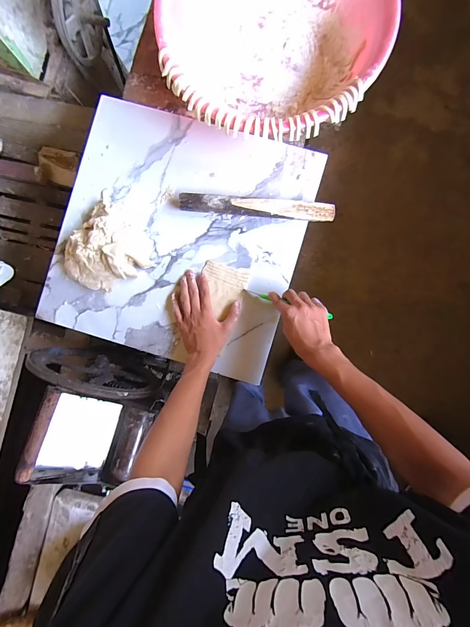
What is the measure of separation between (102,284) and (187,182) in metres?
0.27

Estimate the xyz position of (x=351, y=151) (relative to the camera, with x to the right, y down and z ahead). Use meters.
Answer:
(0.577, -0.801, 1.484)

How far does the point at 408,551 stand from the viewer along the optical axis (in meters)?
0.27

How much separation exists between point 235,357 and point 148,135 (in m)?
0.50

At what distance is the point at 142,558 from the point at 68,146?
1.18 meters

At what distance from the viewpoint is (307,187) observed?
24.11 inches

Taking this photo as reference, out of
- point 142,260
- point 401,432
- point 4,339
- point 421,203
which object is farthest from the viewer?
point 421,203

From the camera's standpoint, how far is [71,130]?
2.773 feet

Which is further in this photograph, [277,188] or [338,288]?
[338,288]

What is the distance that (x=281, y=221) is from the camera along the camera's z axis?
24.29 inches

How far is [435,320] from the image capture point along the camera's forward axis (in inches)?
62.58

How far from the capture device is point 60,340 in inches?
33.99

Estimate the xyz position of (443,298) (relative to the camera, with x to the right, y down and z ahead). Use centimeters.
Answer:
(109.2, -7.9, 156.6)

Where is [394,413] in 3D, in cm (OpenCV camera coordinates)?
(21.3, 13.4, 40.1)

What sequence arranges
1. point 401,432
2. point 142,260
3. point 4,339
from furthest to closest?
point 4,339, point 142,260, point 401,432

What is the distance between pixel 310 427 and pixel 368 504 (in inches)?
7.97

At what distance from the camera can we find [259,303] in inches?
24.28

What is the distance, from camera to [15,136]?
0.99 metres

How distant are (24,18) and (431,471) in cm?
124.6

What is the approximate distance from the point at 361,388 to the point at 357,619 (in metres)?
0.27

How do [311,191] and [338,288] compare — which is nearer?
[311,191]

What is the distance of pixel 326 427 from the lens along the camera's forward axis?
0.54 m

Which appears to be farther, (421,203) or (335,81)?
(421,203)
